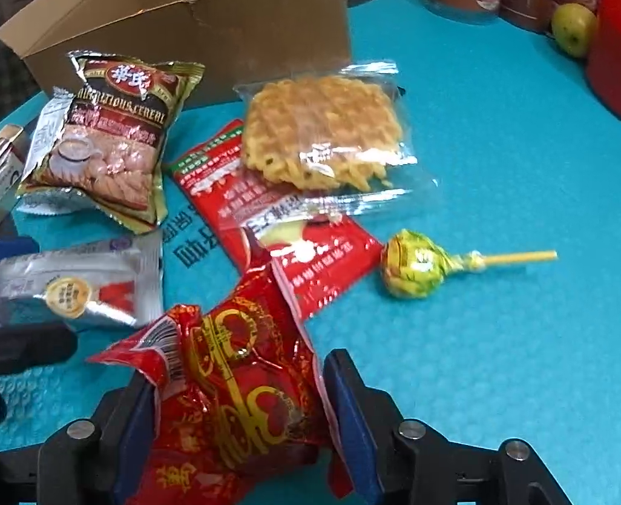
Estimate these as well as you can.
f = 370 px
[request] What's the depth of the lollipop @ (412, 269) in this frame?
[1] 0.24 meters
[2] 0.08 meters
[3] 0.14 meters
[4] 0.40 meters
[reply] 3
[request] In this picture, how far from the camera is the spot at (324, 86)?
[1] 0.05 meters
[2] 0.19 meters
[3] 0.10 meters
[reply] 2
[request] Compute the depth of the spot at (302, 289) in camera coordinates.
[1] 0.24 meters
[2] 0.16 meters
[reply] 2
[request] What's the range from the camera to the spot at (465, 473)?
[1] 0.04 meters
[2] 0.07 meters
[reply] 2
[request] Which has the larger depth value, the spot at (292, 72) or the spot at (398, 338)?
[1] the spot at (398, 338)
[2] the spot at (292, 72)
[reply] 2
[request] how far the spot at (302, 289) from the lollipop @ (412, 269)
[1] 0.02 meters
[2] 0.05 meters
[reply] 2
